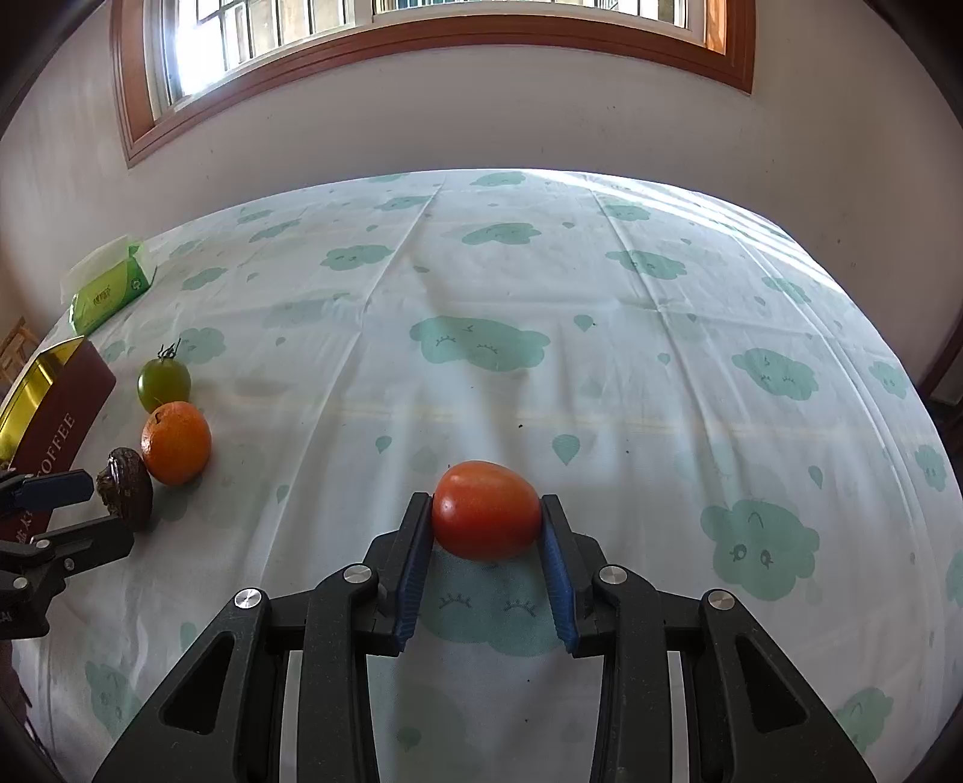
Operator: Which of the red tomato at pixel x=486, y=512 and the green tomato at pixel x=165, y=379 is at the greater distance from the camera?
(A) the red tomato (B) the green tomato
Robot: (B)
